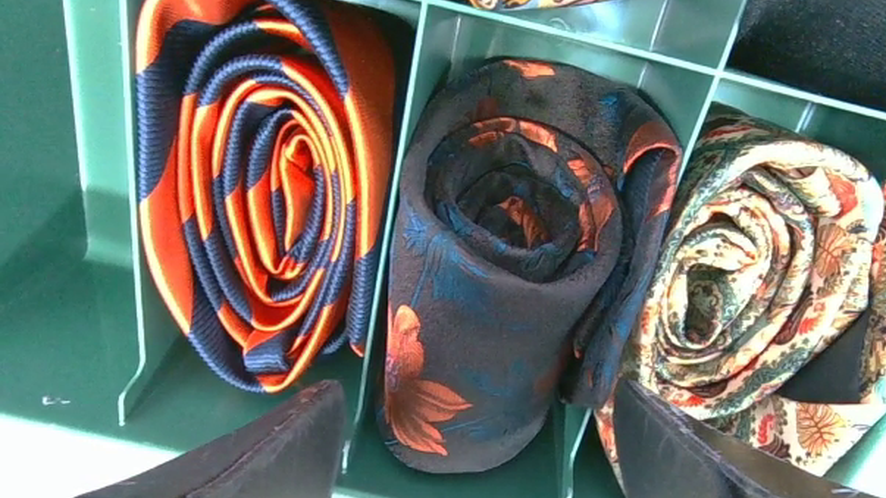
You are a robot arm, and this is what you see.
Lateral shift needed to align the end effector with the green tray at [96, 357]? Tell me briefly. 10.9 cm to the left, roughly.
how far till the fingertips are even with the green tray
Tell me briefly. About 1.4 cm.
